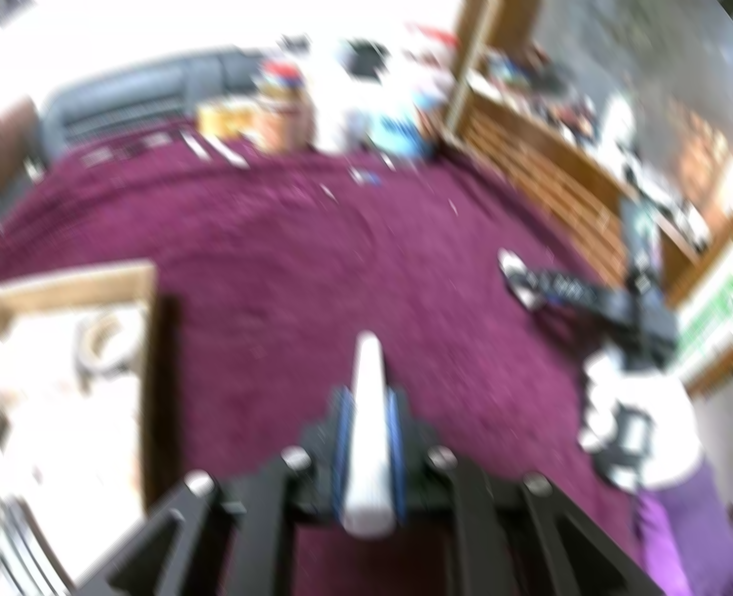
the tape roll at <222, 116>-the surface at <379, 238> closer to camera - the surface at <379, 238>
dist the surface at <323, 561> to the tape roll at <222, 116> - 56.2 centimetres
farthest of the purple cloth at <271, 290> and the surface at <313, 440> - the purple cloth at <271, 290>
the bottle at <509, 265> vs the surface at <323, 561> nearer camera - the surface at <323, 561>
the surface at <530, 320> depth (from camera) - 28.4 centimetres
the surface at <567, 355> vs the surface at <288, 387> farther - the surface at <567, 355>
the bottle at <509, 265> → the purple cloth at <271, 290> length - 23.7 centimetres
